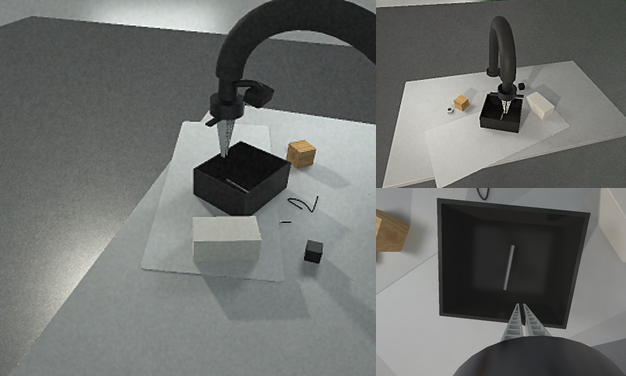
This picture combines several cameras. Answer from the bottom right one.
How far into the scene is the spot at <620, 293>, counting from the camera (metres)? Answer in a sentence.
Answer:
Looking through the camera, the spot at <620, 293> is about 0.228 meters away.
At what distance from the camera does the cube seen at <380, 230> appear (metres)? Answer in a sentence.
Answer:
The camera sees the cube seen at <380, 230> at a depth of 0.204 meters.
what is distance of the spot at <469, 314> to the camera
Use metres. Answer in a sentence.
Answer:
Looking through the camera, the spot at <469, 314> is about 0.190 meters away.
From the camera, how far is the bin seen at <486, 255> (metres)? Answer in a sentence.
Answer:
The picture puts the bin seen at <486, 255> at a depth of 0.237 meters.
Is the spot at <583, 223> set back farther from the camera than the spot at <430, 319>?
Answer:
No.
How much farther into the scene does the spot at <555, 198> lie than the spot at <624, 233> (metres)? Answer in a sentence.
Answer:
Relative to the camera, the spot at <555, 198> is deeper than the spot at <624, 233> by 0.035 meters.
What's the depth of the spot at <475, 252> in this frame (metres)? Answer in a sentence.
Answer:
Relative to the camera, the spot at <475, 252> sits at a depth of 0.238 meters.
